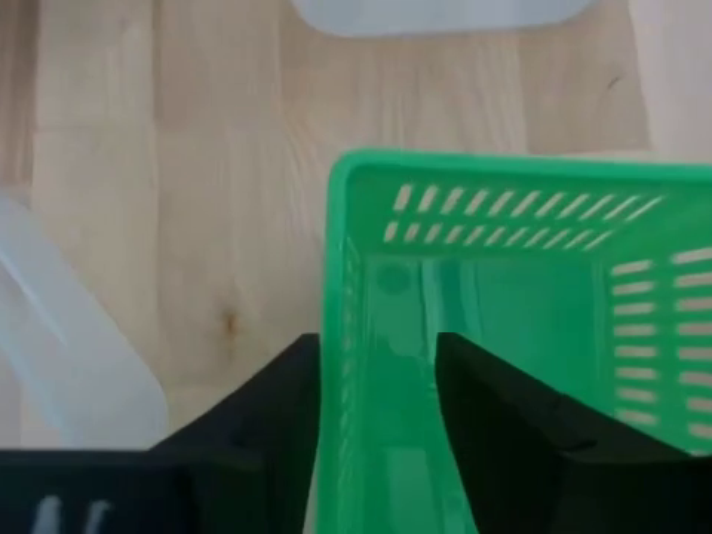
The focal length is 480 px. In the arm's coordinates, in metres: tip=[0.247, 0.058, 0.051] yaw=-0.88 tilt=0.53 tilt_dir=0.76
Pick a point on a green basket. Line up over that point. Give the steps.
Green basket: pixel (594, 266)
Where the gripper would land: (367, 350)
Offset right in the picture ≈ 0.080 m
Offset up in the picture ≈ 0.029 m
Picture right, in the arm's axes = (cos(yaw), sin(yaw)) = (cos(-0.88), sin(-0.88)) = (0.637, -0.771)
Picture up, in the arm's axes = (-sin(yaw), cos(yaw)) = (0.771, 0.637)
Move = offset right · picture right + offset up · picture up = 0.080 · (0.637, -0.771) + 0.029 · (0.771, 0.637) = (0.073, -0.043) m
Goal = tip + move = (0.247, 0.058) + (0.073, -0.043) = (0.320, 0.015) m
Length of the move = √(0.073² + (-0.043)²) = 0.085 m
Already lined up (within 0.02 m)? 0.085 ≥ 0.02, so no
